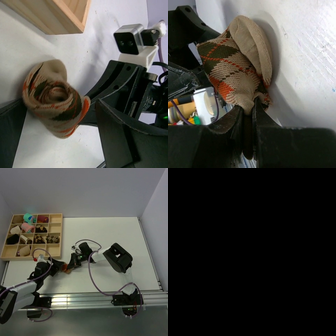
In the left-right direction, the socks at x=56, y=101 is displaced from the claw by 0.5 cm left.
Seen from the camera, the socks at x=56, y=101 lies at a depth of 14.9 cm.
